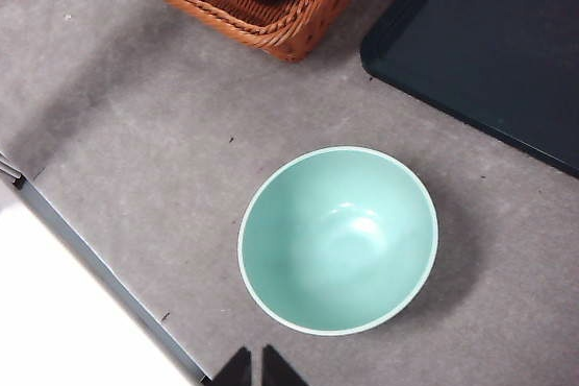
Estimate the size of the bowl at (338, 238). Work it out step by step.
True size ≈ 12.3 cm
Edge pixels: (237, 241), (437, 241)
Size in the image = 437 − 237 = 200 px
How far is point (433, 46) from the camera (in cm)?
35.6
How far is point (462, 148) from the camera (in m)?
0.326
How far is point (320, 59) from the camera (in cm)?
39.5
